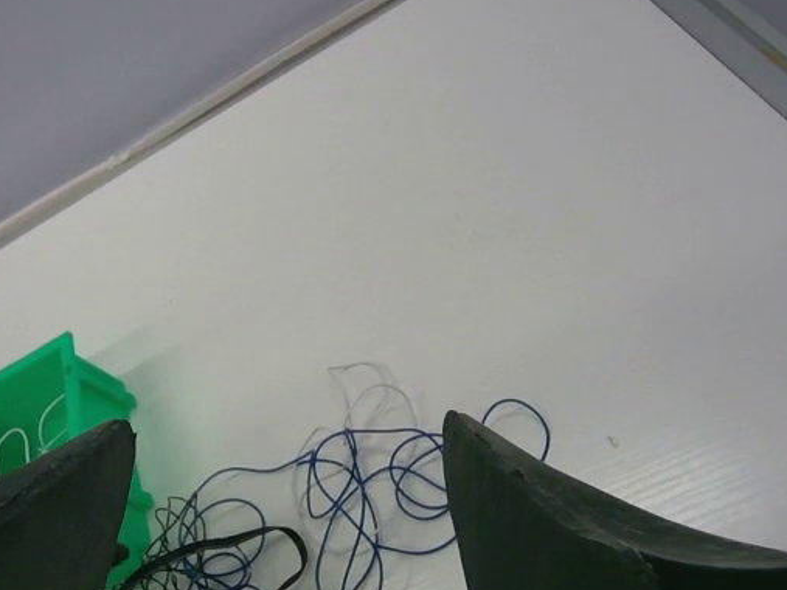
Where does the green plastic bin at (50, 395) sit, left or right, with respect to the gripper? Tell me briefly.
It's left for the green plastic bin at (50, 395).

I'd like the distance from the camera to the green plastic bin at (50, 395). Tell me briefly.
Estimated at 49.6 cm.

